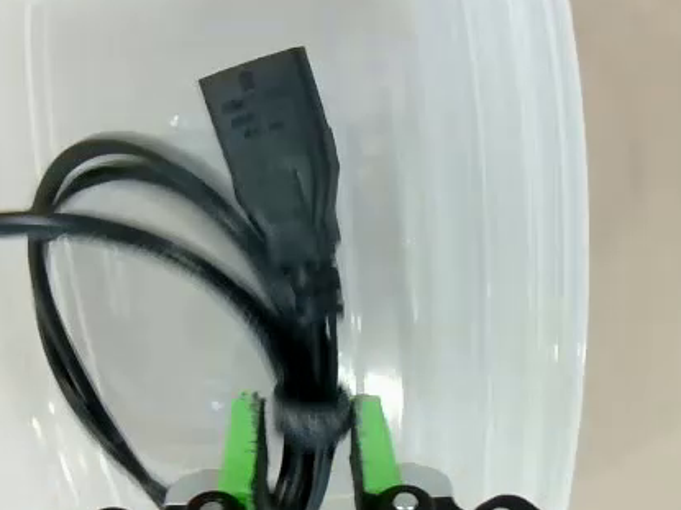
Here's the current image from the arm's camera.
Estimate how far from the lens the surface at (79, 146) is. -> 8.5 inches
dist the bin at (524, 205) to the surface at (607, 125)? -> 1.9 inches
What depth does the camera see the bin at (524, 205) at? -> 9.0 inches
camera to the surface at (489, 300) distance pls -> 9.4 inches
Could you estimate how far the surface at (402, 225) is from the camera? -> 8.9 inches
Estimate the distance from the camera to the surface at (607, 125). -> 8.8 inches
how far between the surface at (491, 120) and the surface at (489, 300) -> 2.9 inches
